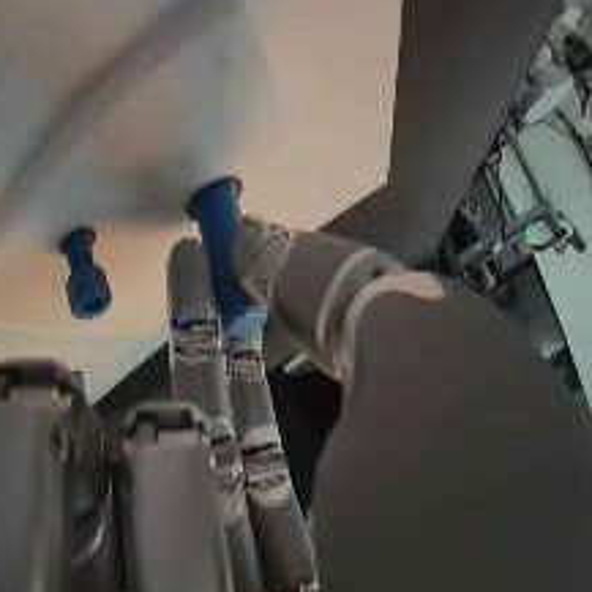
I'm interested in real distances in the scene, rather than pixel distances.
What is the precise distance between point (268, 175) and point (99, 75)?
3.37 inches

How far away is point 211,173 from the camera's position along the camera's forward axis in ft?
0.416

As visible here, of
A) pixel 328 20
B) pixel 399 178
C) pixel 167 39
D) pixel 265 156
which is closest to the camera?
pixel 167 39

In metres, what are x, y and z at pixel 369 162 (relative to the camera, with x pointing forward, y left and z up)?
(0.198, -0.040, 0.060)

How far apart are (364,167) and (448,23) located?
0.267 ft

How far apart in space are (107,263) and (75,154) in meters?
0.052

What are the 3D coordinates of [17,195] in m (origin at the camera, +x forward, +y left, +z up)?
(0.082, 0.073, 0.024)

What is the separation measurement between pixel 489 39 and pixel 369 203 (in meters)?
0.120

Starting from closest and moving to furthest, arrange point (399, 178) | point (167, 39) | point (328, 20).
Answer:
1. point (167, 39)
2. point (328, 20)
3. point (399, 178)

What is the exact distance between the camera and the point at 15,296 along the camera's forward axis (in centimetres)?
10.7

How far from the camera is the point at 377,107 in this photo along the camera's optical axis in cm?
15.7

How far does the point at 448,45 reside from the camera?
0.459 ft

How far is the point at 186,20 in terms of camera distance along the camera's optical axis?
0.257 ft

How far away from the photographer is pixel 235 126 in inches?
4.60

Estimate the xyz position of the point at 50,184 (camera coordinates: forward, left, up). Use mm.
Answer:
(86, 65, 26)

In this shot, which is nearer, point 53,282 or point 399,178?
point 53,282

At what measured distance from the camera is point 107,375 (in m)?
0.226

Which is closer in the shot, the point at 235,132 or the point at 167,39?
the point at 167,39

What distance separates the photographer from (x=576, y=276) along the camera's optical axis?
7.250 feet

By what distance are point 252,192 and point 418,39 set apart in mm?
83

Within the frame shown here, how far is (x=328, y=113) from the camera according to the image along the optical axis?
142 mm
